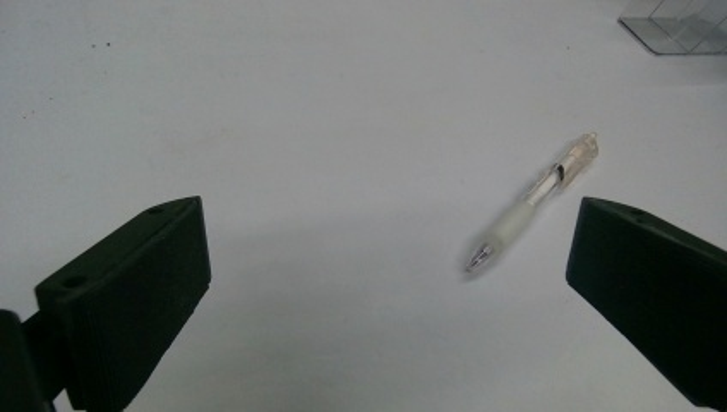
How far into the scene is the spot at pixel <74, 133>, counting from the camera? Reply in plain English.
The depth is 7.2 inches.
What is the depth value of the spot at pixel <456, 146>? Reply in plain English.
About 8.9 inches.
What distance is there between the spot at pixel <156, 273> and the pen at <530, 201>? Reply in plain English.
My estimate is 7.7 inches.
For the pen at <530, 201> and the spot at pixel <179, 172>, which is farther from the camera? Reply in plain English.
The pen at <530, 201> is more distant.
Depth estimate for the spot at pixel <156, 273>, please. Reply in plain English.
Roughly 2.7 inches.
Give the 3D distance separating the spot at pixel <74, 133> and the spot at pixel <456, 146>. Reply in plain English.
Approximately 8.0 inches.
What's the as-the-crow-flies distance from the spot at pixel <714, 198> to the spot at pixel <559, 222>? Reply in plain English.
About 5.1 inches apart.
